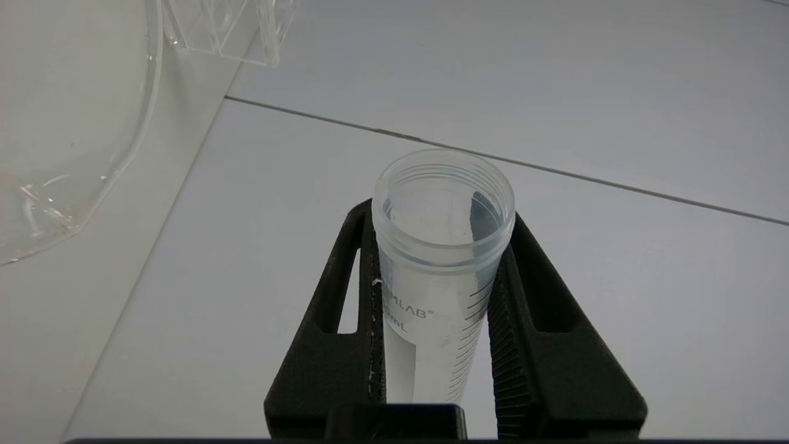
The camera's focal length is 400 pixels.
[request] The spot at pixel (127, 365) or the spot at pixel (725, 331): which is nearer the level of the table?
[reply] the spot at pixel (127, 365)
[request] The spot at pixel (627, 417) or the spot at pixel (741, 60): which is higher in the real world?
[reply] the spot at pixel (741, 60)
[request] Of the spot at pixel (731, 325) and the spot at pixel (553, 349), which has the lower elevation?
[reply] the spot at pixel (553, 349)
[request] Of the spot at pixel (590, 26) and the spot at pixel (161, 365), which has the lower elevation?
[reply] the spot at pixel (161, 365)
